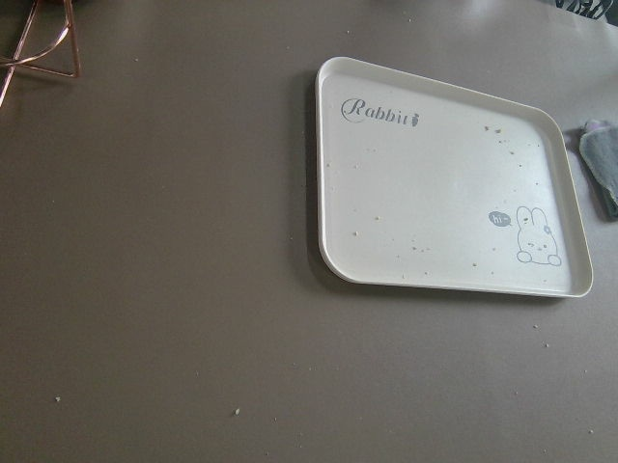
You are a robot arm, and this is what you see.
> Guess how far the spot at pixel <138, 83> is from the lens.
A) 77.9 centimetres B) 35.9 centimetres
B
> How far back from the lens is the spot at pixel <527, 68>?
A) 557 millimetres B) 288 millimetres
A
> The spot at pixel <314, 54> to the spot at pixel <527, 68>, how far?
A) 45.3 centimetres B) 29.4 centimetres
B
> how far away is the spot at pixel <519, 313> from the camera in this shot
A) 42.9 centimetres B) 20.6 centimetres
A
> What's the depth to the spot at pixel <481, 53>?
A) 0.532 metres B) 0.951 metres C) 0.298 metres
A
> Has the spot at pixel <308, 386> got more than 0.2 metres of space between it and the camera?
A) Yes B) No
A
